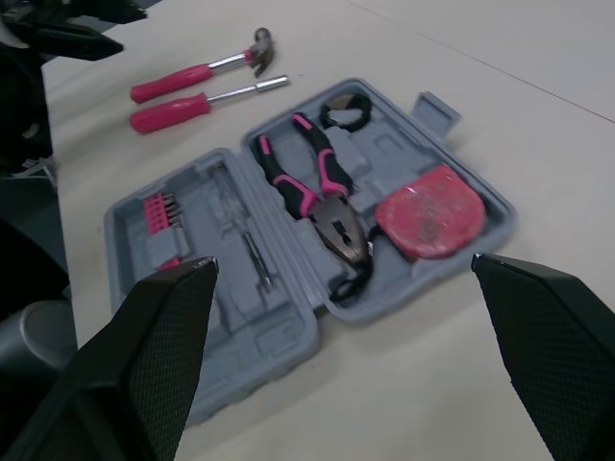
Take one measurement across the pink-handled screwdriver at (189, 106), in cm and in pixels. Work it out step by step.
Physical size ≈ 17.3 cm
Opposite edges: (130, 125), (289, 77)
Size in the image = √((289 − 130)² + (125 − 77)²) = 166 px
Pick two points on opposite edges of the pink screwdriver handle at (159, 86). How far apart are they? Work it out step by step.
Physical size ≈ 10.1 cm
Opposite edges: (130, 97), (210, 68)
Size in the image = √((210 − 130)² + (97 − 68)²) = 85 px
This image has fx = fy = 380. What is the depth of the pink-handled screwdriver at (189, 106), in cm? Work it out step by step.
Distance = focal length × physical size ÷ size in the image = 380 × 17.3 ÷ 166 = 39.6 cm
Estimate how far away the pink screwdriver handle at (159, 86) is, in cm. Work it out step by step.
Distance = focal length × physical size ÷ size in the image = 380 × 10.1 ÷ 85 = 45.2 cm
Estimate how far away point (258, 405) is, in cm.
20.1
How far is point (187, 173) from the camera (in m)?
0.32
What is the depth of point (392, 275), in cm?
22.2
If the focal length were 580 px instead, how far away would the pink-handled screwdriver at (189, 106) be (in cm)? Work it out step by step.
Distance = focal length × physical size ÷ size in the image = 580 × 17.3 ÷ 166 = 60.4 cm
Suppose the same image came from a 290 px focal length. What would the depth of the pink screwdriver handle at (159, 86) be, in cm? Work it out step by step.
Distance = focal length × physical size ÷ size in the image = 290 × 10.1 ÷ 85 = 34.5 cm
